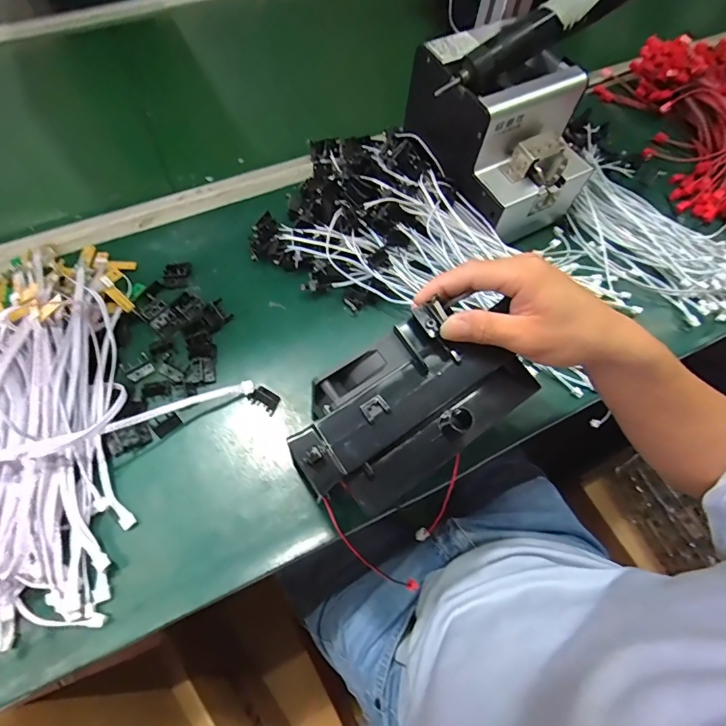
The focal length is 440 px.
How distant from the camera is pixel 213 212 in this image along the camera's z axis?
0.516 metres

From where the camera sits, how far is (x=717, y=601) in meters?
0.251

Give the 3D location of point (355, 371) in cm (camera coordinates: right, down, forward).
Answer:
(-0.6, 0.6, 30.0)

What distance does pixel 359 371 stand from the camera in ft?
0.981

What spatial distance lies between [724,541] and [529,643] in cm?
17.3

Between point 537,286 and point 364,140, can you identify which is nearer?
point 537,286

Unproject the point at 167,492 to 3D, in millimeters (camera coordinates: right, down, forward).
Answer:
(-173, 114, 386)

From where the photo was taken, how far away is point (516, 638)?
372mm

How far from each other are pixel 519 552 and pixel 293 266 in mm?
384

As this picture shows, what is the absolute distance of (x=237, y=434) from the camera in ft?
1.335

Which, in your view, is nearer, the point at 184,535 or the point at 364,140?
the point at 184,535

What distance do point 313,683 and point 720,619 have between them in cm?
75.9

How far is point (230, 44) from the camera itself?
914 mm

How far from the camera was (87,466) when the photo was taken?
0.366 metres

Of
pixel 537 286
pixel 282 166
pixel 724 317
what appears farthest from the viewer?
pixel 282 166

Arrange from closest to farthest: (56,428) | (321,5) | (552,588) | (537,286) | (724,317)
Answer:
(537,286) → (56,428) → (552,588) → (724,317) → (321,5)

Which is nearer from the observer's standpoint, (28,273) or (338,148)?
(28,273)

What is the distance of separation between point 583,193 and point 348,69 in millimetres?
594

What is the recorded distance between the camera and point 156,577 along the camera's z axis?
0.360m

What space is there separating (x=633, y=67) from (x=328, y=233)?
1.754 feet

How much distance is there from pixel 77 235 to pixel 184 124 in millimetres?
223

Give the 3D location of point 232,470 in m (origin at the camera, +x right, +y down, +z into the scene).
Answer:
(-0.120, 0.098, 0.399)

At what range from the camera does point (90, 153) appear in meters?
0.575
